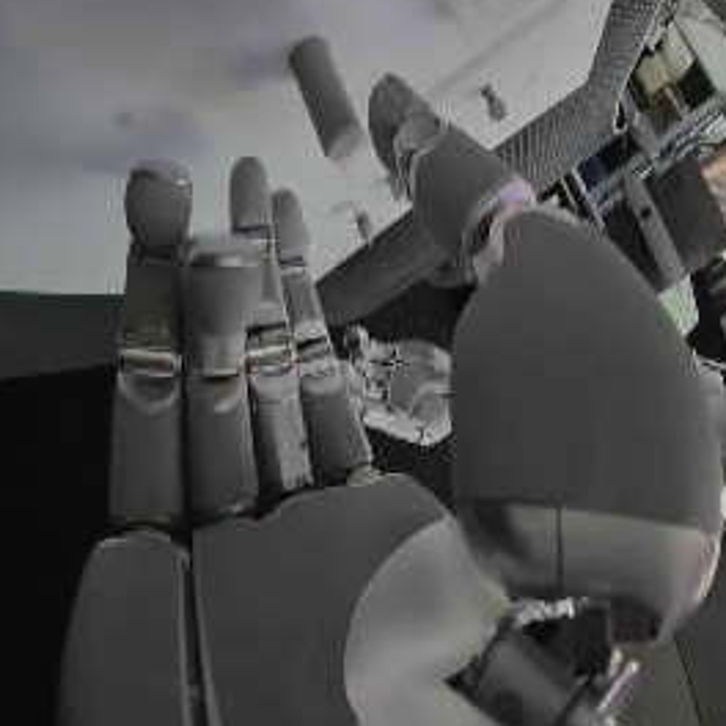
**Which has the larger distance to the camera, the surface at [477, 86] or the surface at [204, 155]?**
As for the surface at [477, 86] and the surface at [204, 155], the farther away is the surface at [477, 86].

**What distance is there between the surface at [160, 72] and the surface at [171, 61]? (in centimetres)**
The distance of the surface at [160, 72] from the surface at [171, 61] is about 0.5cm.

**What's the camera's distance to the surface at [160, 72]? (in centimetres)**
As far as I can tell, the surface at [160, 72] is 9.9cm from the camera.

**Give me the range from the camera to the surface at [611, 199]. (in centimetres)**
Relative to the camera, the surface at [611, 199] sits at a depth of 108.8cm.

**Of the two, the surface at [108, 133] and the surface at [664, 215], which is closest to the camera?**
In this photo, of the surface at [108, 133] and the surface at [664, 215], the one closer to the camera is the surface at [108, 133].

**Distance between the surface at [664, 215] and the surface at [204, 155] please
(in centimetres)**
A string stretched from the surface at [664, 215] to the surface at [204, 155] would measure 146.7cm.

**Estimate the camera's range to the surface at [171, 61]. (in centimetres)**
The surface at [171, 61] lies at roughly 9.8cm from the camera.

